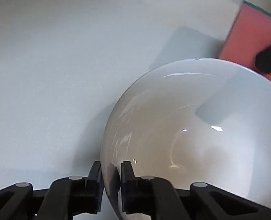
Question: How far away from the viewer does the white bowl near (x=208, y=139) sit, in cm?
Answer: It's roughly 21.9 cm from the lens.

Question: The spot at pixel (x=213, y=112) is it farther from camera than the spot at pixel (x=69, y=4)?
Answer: No

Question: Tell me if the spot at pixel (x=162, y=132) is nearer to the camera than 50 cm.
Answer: Yes

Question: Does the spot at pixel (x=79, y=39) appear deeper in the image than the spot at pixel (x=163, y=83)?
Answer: Yes

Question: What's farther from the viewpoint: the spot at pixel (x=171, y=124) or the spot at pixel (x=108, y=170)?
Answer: The spot at pixel (x=171, y=124).

